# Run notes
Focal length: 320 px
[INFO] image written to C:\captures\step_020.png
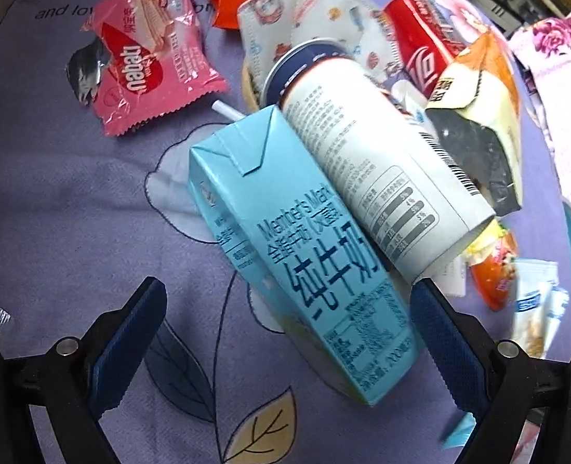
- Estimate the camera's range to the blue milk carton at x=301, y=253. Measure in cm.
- About 10.6 cm from the camera.
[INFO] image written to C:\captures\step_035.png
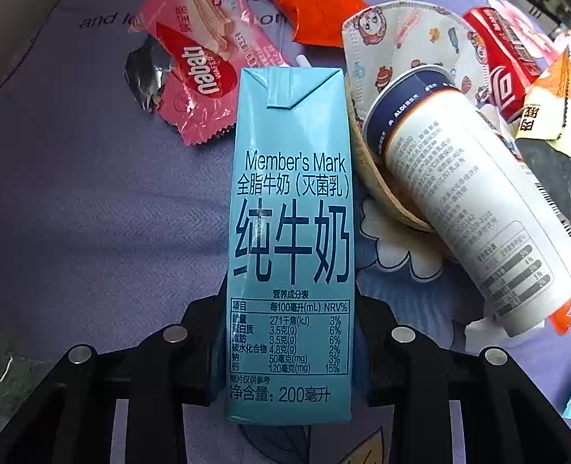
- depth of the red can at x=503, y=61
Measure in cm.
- Around 16.5 cm.
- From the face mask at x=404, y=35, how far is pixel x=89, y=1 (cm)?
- Roughly 22.6 cm in a straight line.
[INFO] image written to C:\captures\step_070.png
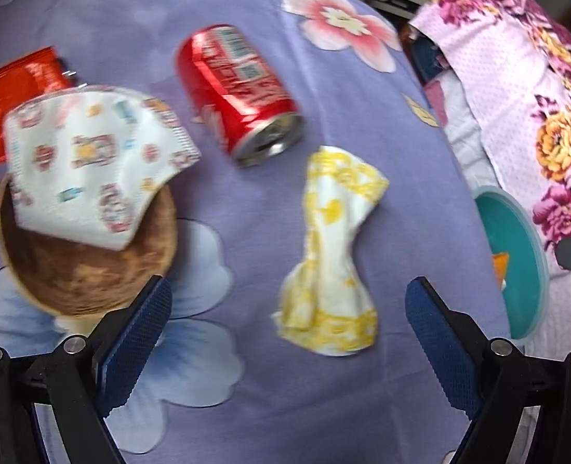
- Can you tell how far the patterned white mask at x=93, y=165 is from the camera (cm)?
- 14.3 cm from the camera.
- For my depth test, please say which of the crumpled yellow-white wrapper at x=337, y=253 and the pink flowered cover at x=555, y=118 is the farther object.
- The pink flowered cover is further away.
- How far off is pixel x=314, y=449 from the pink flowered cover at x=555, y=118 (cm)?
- Around 59.5 cm, point to point.
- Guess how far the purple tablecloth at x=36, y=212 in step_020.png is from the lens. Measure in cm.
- Looks like 12.5 cm.
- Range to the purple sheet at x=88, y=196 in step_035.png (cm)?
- I'd say 12.9 cm.
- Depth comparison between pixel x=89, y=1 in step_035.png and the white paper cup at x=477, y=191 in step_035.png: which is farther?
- Pixel x=89, y=1 in step_035.png is farther.
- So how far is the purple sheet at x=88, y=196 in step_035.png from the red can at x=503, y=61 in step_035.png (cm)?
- Straight line: 27.4 cm.
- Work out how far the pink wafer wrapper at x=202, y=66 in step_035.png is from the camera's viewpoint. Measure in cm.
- It's 14.9 cm away.
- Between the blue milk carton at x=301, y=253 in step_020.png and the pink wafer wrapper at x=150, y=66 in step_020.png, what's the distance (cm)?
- Roughly 13.7 cm in a straight line.
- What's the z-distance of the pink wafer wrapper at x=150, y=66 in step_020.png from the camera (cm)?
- About 15.2 cm.
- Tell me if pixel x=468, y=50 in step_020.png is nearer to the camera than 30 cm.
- Yes
